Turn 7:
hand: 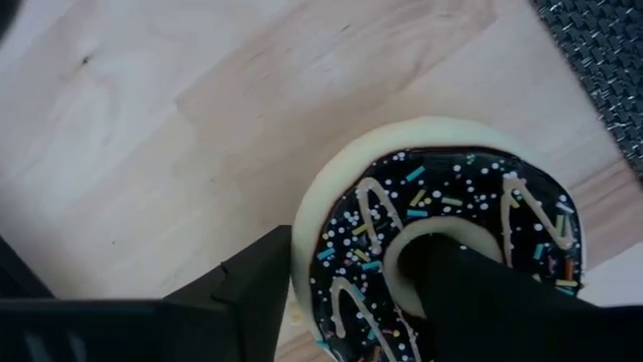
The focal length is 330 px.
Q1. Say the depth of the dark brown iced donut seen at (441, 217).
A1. 3.2in

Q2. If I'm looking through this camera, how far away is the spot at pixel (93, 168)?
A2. 4.0in

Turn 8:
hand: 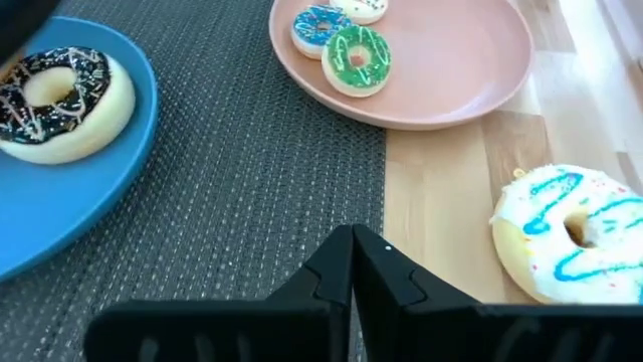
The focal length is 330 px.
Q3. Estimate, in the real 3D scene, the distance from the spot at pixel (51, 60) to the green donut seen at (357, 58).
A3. 7.3in

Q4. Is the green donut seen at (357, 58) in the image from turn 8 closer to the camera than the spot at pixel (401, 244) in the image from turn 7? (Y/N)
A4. N

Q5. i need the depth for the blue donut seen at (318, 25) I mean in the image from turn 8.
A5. 9.2in

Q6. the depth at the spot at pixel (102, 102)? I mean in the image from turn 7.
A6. 3.8in

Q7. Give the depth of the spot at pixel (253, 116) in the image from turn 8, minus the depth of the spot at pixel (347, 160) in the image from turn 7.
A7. 5.0in

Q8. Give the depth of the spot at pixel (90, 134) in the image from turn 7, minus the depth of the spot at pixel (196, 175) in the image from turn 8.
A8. -3.6in

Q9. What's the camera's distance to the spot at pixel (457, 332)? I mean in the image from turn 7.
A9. 3.0in

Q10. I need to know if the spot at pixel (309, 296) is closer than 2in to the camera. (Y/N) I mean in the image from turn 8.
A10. N

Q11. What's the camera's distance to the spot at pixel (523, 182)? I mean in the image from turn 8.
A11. 6.8in

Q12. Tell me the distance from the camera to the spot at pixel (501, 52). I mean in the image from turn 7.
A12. 3.5in

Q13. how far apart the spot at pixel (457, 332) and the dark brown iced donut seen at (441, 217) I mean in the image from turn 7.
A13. 1.1in

